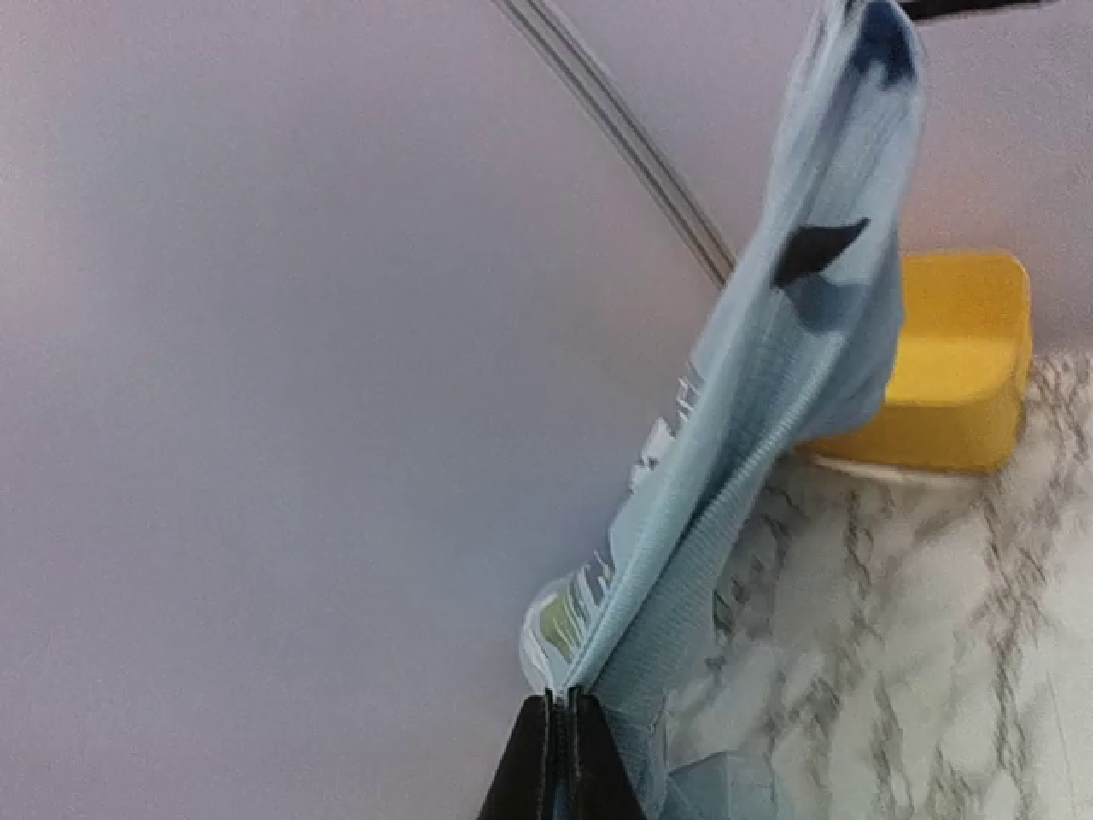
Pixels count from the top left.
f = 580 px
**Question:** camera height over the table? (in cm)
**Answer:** About 47cm.

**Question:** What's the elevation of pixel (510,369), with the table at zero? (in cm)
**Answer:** About 30cm.

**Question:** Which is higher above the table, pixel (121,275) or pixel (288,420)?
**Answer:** Pixel (121,275).

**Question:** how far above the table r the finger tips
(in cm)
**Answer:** About 40cm.

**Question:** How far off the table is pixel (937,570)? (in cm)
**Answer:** About 0cm.

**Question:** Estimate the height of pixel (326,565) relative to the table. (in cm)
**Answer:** About 32cm.

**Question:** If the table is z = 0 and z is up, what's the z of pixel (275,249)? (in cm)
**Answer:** About 53cm.

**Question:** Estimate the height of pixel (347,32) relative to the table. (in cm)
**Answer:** About 65cm.

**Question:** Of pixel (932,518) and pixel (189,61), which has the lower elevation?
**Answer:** Pixel (932,518).

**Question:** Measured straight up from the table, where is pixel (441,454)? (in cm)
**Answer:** About 30cm.

